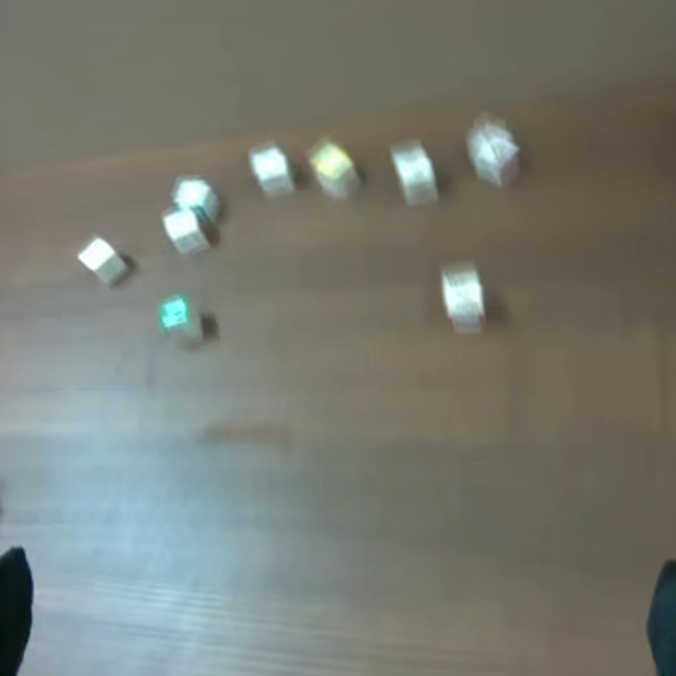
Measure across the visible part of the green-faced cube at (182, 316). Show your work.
Real size ~ 4.8 cm
Endpoints: (182, 296), (182, 345)
Size in the image = 345 - 296 = 49 px
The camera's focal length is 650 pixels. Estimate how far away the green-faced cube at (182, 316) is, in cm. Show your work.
Distance from the camera = focal length * real size / size in the image = 650 * 4.8 / 49 = 63.7 cm
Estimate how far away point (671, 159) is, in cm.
58.4
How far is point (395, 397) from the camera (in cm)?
53.2
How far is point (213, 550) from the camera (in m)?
0.504
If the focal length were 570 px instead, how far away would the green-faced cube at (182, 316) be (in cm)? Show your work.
Distance from the camera = focal length * real size / size in the image = 570 * 4.8 / 49 = 55.8 cm
